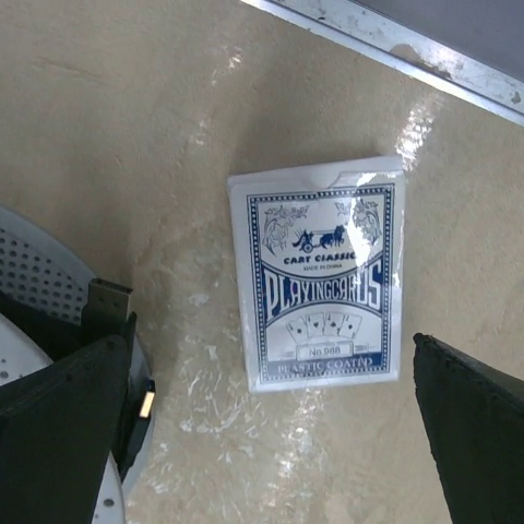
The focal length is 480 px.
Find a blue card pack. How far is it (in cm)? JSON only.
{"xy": [317, 213], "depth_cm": 17.8}
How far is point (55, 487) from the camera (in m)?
0.098
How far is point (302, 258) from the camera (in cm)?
18.4
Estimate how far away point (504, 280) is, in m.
0.213
